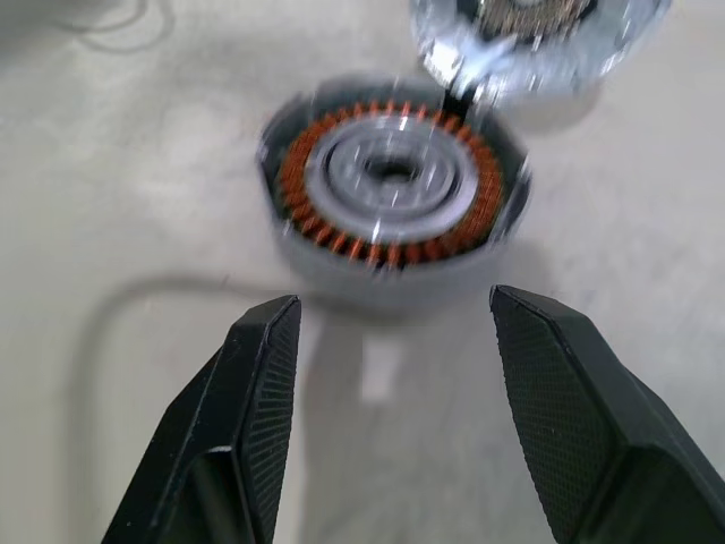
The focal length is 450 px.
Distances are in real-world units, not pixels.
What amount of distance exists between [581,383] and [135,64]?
24.6 centimetres

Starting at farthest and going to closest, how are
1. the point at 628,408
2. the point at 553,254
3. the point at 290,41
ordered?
the point at 290,41, the point at 553,254, the point at 628,408

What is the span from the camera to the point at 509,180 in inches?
5.61

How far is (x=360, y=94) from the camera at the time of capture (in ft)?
0.54

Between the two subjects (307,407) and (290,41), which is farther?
(290,41)

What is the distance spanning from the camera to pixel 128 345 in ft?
0.46

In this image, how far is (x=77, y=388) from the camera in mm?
132

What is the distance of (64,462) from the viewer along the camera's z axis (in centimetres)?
12.0

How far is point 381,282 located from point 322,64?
14.3 cm

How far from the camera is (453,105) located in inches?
5.92

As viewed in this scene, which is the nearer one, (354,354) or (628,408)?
(628,408)

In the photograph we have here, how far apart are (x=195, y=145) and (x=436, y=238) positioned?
124mm

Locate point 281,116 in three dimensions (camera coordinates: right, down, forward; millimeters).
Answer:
(-27, -56, 158)

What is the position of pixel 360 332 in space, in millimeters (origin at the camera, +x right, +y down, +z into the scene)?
(1, 20, 145)

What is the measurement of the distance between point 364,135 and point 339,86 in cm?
3.2

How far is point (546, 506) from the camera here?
76 mm

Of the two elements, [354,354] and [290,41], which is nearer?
[354,354]

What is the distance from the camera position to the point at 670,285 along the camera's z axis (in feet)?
0.52

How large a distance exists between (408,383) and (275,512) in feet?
0.23

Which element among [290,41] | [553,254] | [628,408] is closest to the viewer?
[628,408]

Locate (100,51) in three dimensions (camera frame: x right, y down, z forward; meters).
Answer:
(-0.133, -0.114, 0.228)

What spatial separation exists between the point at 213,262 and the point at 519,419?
0.11 meters

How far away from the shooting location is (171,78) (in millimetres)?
216
